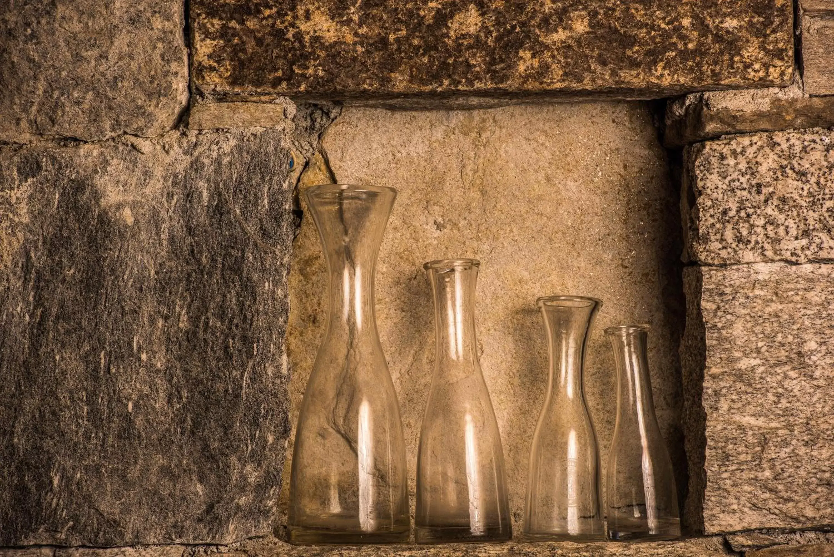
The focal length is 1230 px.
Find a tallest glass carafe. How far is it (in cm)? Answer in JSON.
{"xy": [349, 390], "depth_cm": 93.8}
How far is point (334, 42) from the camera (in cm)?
96.1
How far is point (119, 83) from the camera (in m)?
0.95
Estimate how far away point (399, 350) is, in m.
1.02
